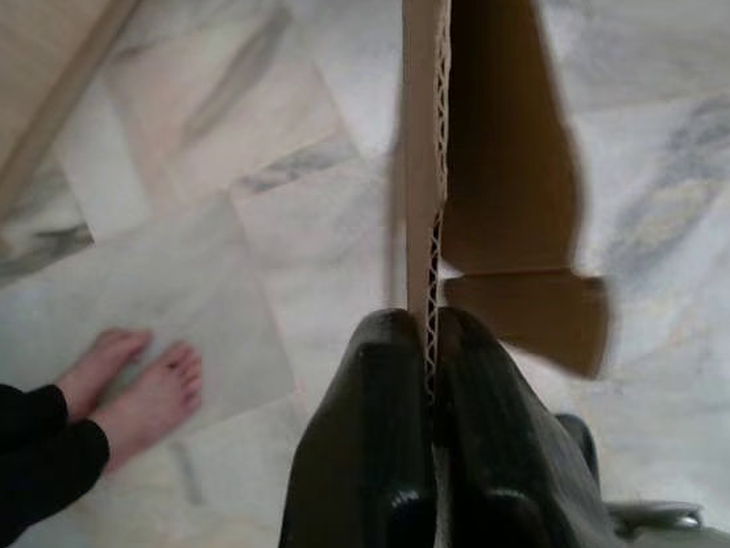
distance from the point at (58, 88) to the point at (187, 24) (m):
0.22
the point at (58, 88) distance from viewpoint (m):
0.81
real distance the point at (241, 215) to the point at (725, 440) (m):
0.68
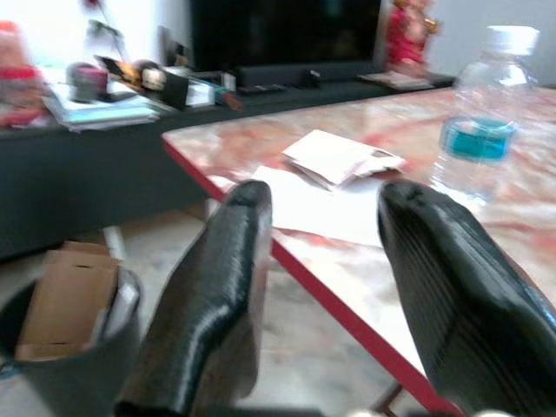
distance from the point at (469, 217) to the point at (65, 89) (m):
1.19
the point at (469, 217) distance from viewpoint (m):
0.07
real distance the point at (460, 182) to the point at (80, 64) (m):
1.32
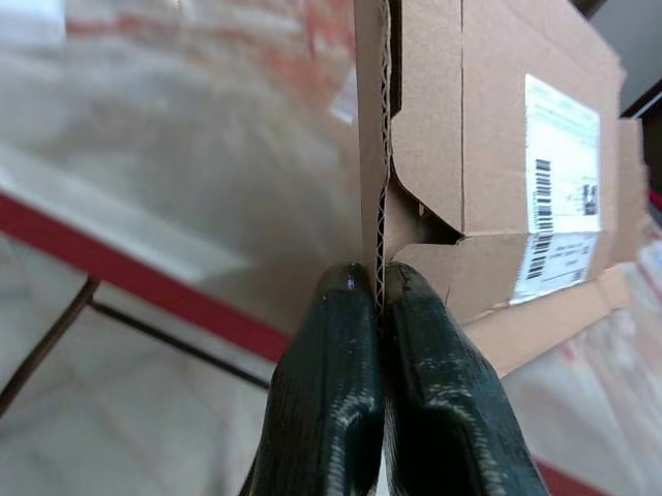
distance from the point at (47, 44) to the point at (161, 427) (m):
0.81
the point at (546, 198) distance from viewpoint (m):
0.16
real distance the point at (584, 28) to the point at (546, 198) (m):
0.10
